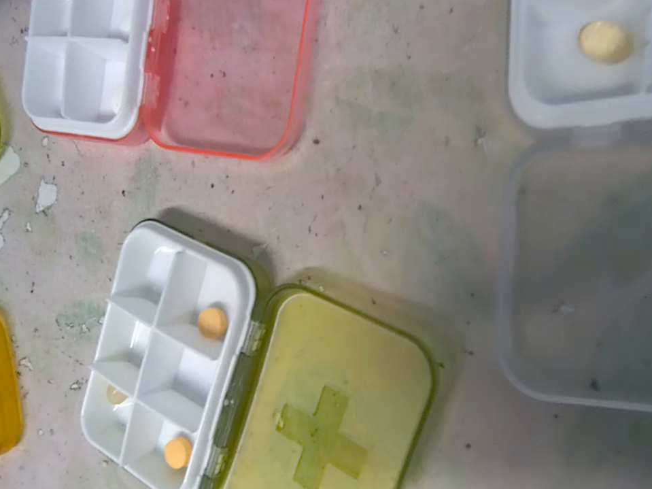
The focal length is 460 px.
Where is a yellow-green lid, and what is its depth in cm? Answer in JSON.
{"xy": [340, 385], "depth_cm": 16.9}
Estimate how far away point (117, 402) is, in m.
0.20
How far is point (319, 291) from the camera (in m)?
0.17
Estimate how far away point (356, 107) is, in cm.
16.6
